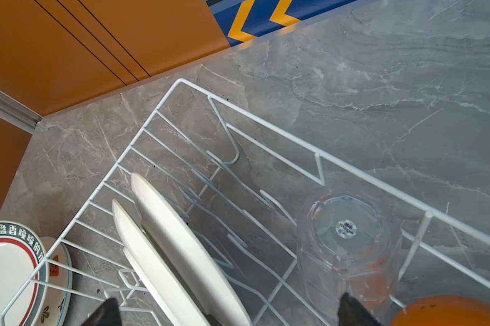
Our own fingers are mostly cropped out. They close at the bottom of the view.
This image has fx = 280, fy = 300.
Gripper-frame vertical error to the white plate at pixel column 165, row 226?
Shift 5.4 centimetres down.
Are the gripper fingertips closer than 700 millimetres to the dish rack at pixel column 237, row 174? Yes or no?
Yes.
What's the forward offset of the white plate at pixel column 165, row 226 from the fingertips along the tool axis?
10.3 centimetres more.
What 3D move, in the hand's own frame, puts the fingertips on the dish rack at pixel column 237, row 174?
You'd move 1.5 centimetres right, 11.4 centimetres down and 27.4 centimetres forward.
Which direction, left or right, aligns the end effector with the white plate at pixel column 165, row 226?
It's left for the white plate at pixel column 165, row 226.
